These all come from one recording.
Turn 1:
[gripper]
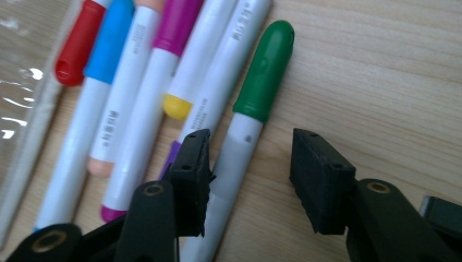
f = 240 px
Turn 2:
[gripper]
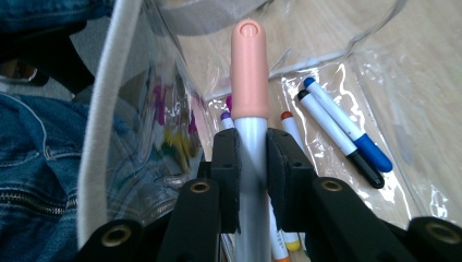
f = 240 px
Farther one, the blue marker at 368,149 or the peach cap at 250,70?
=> the blue marker
